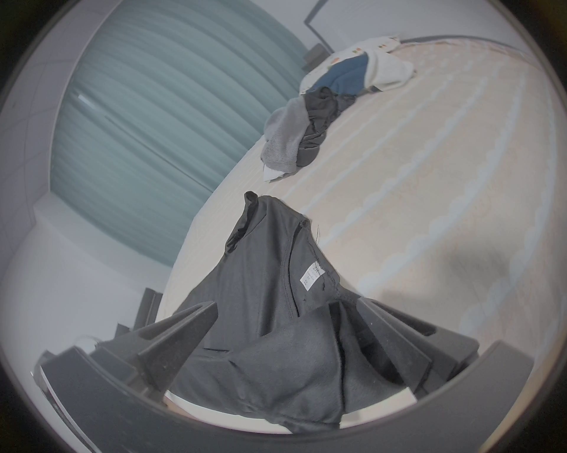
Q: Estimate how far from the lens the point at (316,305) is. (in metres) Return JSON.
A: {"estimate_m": 0.151}
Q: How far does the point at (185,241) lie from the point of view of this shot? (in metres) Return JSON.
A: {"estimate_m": 1.152}
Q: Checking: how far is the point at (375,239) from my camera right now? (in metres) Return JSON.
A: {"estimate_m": 0.146}
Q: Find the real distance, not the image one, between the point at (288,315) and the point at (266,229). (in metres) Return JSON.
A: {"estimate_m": 0.155}
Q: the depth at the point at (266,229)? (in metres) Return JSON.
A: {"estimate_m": 0.279}
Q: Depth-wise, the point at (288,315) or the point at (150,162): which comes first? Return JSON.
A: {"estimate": "point at (288,315)"}
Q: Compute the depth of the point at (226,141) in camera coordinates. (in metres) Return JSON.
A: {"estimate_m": 1.318}
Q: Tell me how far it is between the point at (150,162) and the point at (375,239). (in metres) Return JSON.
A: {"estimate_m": 1.944}
